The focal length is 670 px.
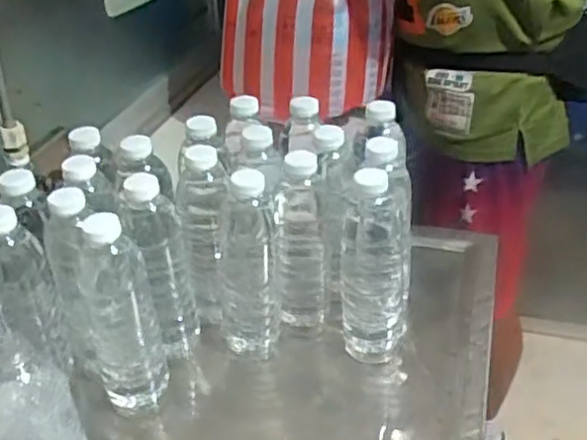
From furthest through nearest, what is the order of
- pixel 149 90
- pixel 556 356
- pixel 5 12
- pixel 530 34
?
pixel 556 356 > pixel 149 90 > pixel 530 34 > pixel 5 12

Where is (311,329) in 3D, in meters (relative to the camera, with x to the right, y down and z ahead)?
(0.019, 0.119, 0.732)

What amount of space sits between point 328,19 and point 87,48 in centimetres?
38.8

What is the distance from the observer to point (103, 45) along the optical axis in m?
1.101

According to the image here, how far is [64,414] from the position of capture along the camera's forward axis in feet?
1.575

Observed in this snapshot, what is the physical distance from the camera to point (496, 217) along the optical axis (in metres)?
1.121

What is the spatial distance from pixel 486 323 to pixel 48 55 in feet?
2.410

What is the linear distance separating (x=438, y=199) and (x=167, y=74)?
1.847 ft

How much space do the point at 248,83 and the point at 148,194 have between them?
535mm

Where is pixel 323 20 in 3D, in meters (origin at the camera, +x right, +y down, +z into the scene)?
(0.044, -0.297, 0.998)

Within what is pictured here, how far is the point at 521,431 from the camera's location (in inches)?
65.33

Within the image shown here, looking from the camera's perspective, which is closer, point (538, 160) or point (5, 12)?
point (5, 12)

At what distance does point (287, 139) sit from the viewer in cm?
80.1

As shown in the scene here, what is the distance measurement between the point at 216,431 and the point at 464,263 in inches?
14.22

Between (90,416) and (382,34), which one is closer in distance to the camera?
(90,416)

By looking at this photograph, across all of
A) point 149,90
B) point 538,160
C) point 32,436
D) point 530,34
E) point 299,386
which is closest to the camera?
point 32,436

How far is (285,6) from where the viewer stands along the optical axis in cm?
102.2

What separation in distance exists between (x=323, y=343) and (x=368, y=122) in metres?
0.242

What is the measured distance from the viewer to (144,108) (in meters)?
1.221

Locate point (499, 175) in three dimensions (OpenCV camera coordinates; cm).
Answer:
(33.8, -7.2, 110.5)

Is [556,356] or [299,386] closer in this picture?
[299,386]

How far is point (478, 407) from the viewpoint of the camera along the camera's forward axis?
24.88 inches

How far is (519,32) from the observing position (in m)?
0.985
